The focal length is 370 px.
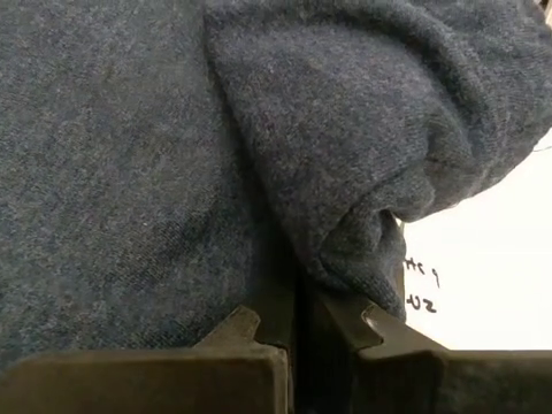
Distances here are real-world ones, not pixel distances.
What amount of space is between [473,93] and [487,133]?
1.0 cm

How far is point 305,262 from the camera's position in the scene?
8.3cm

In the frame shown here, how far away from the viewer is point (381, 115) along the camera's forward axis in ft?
0.268

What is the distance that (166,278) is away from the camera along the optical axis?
8.2 cm

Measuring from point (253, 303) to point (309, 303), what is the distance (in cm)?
1.6

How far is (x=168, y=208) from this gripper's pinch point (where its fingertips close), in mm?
43

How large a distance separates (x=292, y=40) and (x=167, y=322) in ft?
0.246

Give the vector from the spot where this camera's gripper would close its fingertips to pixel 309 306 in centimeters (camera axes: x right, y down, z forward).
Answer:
(0.2, 0.3, -2.5)

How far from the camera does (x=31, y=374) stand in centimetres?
3.4

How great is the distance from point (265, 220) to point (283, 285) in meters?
0.020

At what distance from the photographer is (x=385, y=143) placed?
80 mm

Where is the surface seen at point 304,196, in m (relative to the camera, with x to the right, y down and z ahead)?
(0.006, -0.002, 0.083)

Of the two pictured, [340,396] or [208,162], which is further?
[208,162]

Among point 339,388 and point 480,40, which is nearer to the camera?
point 339,388

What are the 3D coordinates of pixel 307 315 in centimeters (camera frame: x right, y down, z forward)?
(0.7, 2.5, 8.6)

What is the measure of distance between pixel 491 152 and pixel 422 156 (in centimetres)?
2.1

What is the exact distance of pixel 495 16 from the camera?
0.100 meters

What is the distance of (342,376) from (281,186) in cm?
4.2

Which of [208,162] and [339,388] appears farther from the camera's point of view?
[208,162]

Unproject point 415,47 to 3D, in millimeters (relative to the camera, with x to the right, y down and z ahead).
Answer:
(34, -39, 93)

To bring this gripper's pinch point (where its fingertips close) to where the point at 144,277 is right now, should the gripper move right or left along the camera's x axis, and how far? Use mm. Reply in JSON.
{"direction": "left", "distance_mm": 35}

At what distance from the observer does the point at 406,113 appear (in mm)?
82

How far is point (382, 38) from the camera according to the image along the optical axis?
0.095 m

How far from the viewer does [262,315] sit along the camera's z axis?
6.9cm
